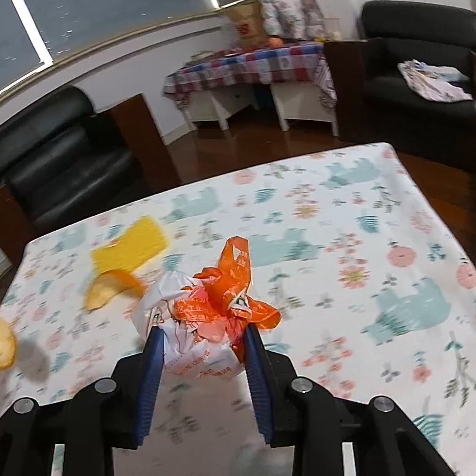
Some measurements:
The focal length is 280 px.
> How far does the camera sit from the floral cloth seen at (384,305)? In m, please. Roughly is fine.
Approximately 0.15 m.
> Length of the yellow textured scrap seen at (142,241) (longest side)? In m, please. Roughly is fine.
Approximately 0.08 m.
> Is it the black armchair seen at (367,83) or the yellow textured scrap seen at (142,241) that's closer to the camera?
The yellow textured scrap.
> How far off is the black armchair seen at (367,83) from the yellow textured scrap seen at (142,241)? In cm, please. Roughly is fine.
Approximately 129 cm.
